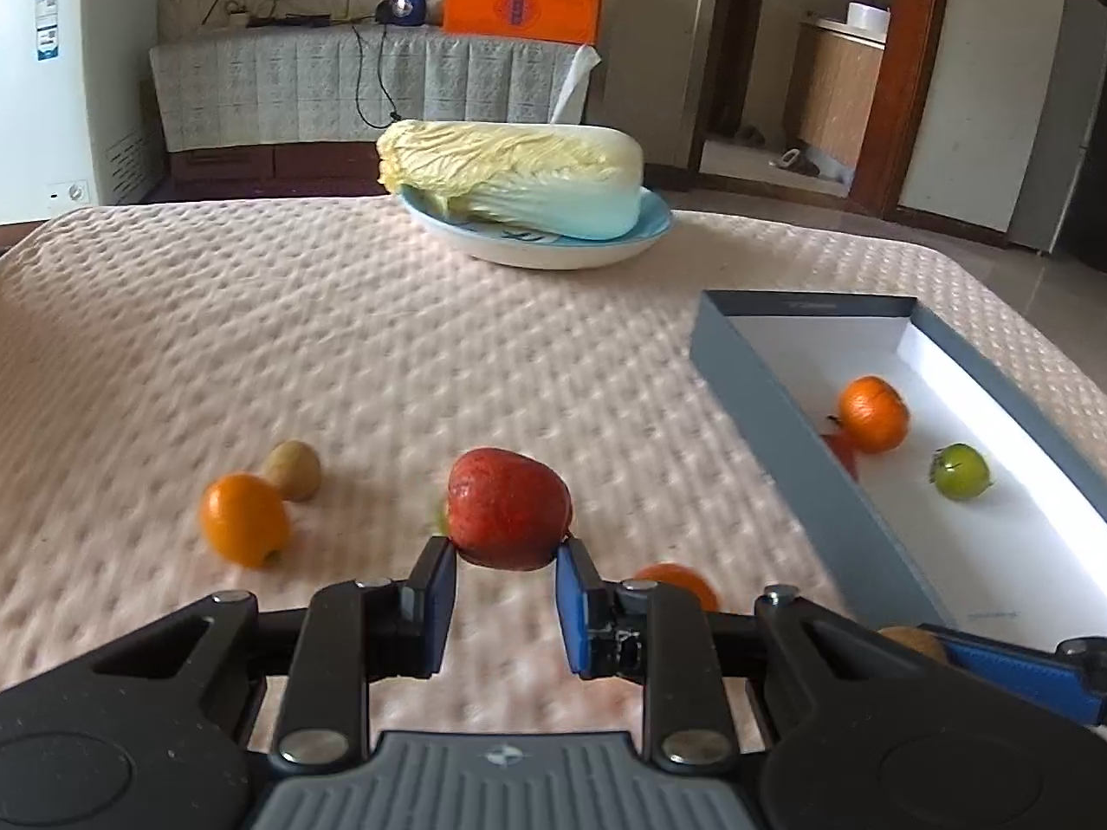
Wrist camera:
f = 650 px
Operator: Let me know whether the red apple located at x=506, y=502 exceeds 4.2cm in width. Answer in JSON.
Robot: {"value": false}
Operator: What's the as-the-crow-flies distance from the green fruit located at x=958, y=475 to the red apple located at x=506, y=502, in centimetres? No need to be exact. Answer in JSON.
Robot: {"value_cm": 24}
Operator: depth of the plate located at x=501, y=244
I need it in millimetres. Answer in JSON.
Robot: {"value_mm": 401}
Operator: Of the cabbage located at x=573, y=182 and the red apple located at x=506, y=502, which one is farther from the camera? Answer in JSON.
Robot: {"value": "cabbage"}
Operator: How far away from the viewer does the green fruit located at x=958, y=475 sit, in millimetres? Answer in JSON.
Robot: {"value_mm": 254}
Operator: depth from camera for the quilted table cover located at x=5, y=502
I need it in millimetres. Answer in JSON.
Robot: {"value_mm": 215}
